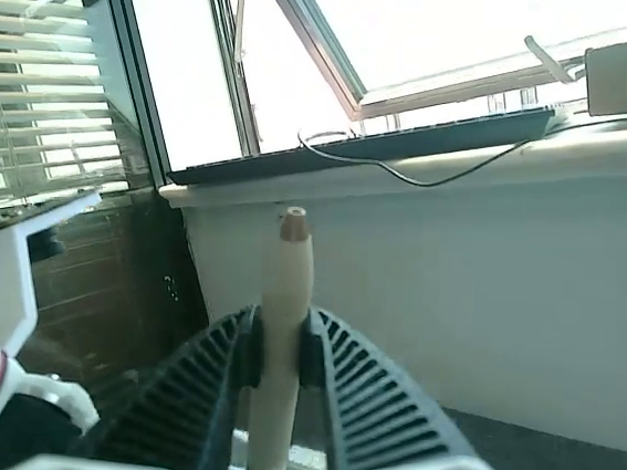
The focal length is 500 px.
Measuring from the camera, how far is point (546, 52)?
68.7 cm

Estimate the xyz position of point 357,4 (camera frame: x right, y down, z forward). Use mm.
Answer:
(76, -394, 848)

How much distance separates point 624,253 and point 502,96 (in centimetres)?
49.5

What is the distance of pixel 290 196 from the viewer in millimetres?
538

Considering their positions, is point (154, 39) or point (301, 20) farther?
point (301, 20)

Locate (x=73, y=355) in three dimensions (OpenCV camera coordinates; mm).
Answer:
(-313, 157, 655)

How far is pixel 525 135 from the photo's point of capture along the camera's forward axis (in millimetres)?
373

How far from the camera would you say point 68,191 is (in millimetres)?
647

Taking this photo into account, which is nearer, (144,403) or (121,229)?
(144,403)

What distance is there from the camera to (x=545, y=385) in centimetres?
44.3

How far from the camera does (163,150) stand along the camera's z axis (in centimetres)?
70.2

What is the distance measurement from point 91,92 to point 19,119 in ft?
0.322

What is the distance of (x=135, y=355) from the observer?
711 millimetres

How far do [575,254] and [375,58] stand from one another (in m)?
0.621

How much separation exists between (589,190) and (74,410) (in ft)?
1.181

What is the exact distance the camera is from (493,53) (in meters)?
0.774

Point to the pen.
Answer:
(289, 269)

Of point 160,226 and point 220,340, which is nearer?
point 220,340
